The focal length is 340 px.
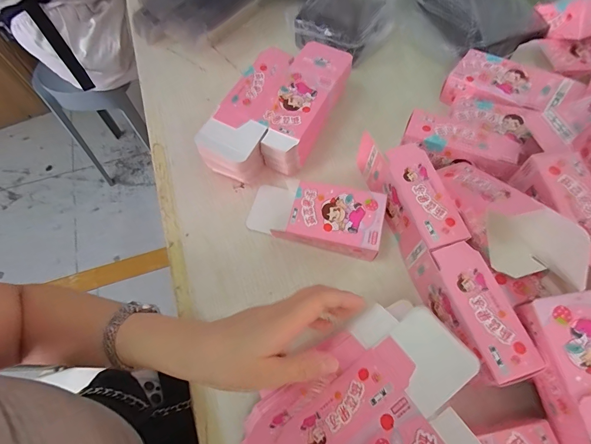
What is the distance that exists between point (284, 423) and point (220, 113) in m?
0.347

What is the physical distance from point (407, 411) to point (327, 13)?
539mm

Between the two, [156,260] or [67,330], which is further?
[156,260]

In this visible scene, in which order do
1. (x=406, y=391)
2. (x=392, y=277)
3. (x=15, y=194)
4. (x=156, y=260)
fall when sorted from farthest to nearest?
(x=15, y=194) → (x=156, y=260) → (x=392, y=277) → (x=406, y=391)

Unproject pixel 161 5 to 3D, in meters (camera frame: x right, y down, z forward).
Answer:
(-0.214, -0.344, 0.538)

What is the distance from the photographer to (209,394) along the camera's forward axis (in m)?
0.352

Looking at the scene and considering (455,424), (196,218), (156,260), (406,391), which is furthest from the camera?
(156,260)

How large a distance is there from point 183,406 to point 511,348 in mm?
387

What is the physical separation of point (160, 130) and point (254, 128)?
192 mm

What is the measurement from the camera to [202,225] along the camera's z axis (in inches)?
17.16

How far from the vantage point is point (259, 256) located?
41.8 centimetres

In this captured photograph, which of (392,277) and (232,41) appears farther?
(232,41)

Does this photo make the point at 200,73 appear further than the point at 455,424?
Yes

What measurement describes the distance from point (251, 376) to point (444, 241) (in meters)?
0.224

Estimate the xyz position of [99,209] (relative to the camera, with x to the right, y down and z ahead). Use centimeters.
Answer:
(-75.6, -5.0, 130.3)

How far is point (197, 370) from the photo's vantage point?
9.90 inches

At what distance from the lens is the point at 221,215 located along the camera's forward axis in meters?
0.441

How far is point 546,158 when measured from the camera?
12.83 inches

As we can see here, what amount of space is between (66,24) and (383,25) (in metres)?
0.794

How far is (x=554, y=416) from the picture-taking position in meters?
0.286

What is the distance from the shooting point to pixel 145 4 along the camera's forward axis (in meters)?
0.550

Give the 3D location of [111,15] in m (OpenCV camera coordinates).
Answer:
(-0.440, -0.493, 0.808)

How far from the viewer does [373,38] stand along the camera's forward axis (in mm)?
501
